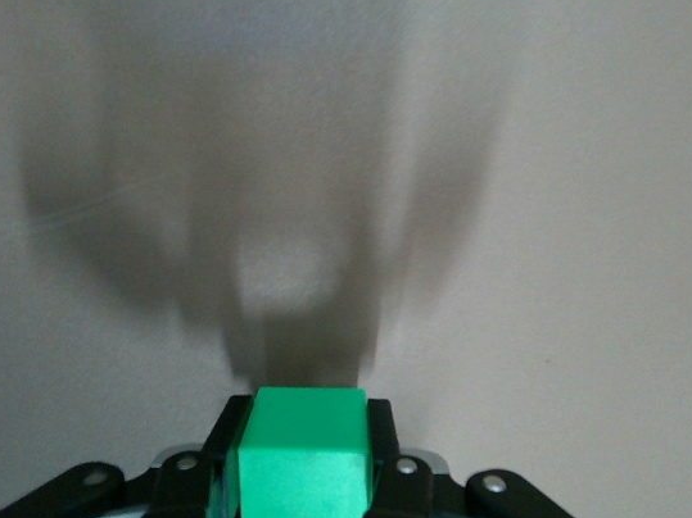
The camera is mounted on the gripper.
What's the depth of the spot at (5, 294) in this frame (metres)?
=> The z-distance from the camera to the spot at (5, 294) is 0.157 m.
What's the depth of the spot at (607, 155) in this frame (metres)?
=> The z-distance from the camera to the spot at (607, 155) is 0.158 m.
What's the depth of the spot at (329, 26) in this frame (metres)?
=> The z-distance from the camera to the spot at (329, 26) is 0.138 m.
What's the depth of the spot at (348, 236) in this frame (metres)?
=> The z-distance from the camera to the spot at (348, 236) is 0.162 m.
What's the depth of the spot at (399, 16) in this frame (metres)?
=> The z-distance from the camera to the spot at (399, 16) is 0.138 m.
